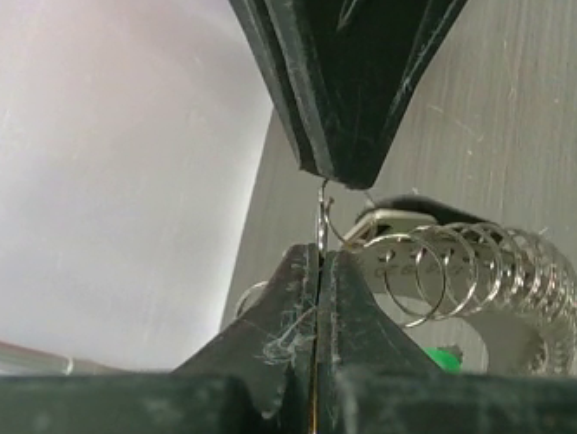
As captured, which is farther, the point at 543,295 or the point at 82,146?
the point at 82,146

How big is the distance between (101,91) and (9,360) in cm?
40.3

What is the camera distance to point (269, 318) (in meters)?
0.10

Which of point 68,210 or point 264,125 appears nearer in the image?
point 68,210

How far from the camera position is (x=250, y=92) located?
0.97 meters

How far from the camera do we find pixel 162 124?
2.909ft

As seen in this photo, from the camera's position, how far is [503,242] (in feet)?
0.54

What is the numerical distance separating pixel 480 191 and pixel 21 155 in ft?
1.67

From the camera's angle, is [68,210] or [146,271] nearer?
[68,210]

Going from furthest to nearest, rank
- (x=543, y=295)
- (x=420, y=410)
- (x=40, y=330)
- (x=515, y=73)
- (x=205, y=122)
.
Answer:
1. (x=205, y=122)
2. (x=40, y=330)
3. (x=515, y=73)
4. (x=543, y=295)
5. (x=420, y=410)

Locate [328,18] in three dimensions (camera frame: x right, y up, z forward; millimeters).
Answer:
(8, 42, 140)

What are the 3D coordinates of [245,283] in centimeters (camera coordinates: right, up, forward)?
(-5.5, -8.5, 88.2)

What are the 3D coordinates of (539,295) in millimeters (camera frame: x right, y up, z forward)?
(63, -20, 168)

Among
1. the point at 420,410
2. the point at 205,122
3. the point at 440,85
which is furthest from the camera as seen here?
the point at 205,122

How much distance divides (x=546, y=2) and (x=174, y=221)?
0.52 metres

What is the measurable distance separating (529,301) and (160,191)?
749 mm

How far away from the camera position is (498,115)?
0.63 metres

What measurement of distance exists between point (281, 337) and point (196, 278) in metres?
0.82

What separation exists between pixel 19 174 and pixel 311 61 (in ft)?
2.33

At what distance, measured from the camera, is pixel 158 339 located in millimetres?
869

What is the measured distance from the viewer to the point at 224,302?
0.92 metres

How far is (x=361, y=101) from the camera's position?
0.494 ft

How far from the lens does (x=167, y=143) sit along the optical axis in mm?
888
